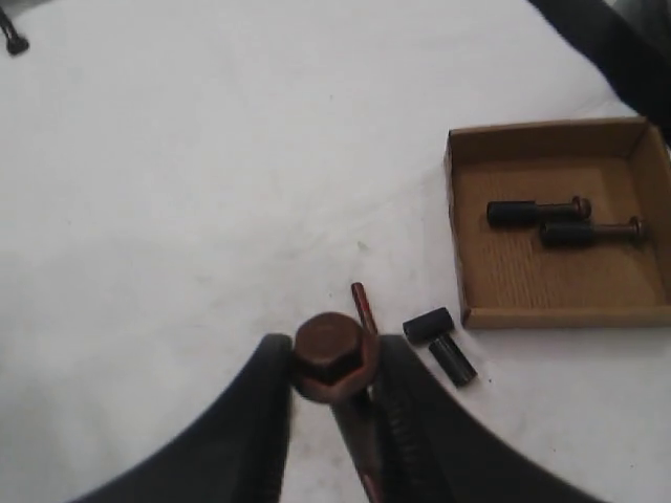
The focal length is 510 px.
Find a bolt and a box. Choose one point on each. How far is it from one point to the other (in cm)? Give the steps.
Bolt: pixel (560, 233), depth ≈ 38.6 cm
Box: pixel (518, 283), depth ≈ 38.8 cm
Difference across the image ≈ 4.9 cm
Depth difference = 38.8 - 38.6 = 0.2 cm
Total distance = √(difference across the image² + depth difference²) = √(4.9² + 0.2²) = 4.9 cm
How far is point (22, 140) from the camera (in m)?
0.494
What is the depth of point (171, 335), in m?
0.398
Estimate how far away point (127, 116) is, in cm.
49.4
